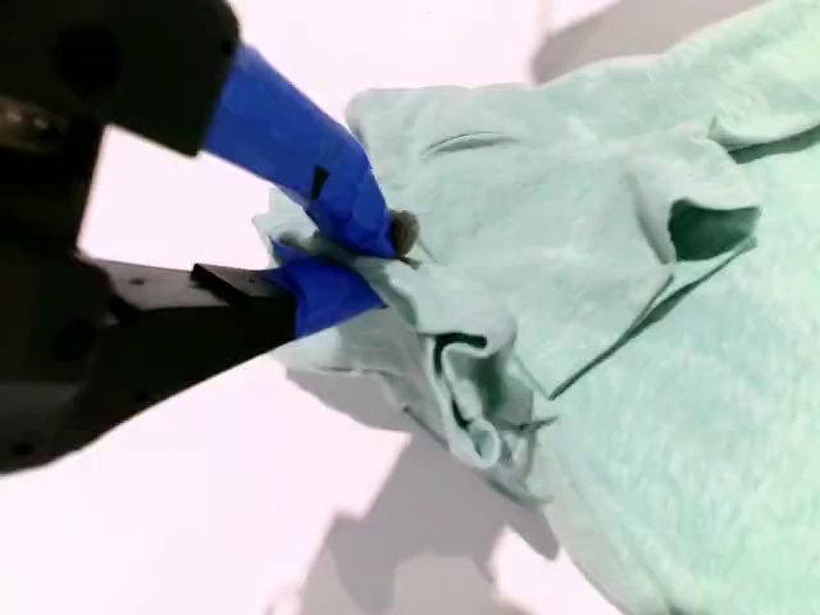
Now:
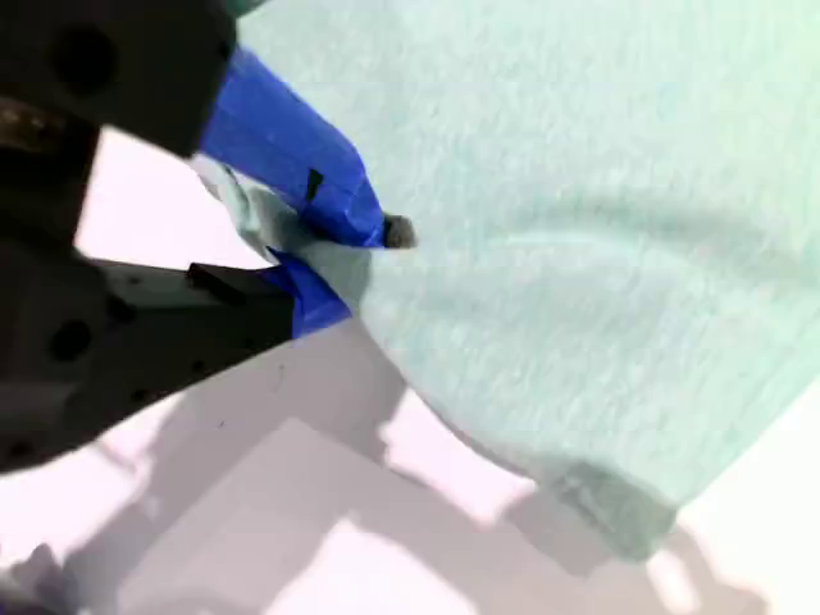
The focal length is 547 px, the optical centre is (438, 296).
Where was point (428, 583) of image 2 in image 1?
out of view
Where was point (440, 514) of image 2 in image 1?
out of view
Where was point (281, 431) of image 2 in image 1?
out of view
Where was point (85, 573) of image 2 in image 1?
out of view
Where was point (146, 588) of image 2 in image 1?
out of view
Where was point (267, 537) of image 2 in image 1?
out of view
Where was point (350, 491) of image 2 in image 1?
out of view
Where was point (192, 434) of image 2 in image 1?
out of view
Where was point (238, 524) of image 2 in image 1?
out of view
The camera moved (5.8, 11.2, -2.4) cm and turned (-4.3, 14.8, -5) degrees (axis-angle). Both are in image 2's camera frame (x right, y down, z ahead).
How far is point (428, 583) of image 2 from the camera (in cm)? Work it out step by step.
Same point in image 1: out of view, so can't triangulate
Depth by eye ≈ 11.6 cm
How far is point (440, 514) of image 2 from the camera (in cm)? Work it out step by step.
Same point in image 1: out of view, so can't triangulate
Depth by eye ≈ 11.8 cm
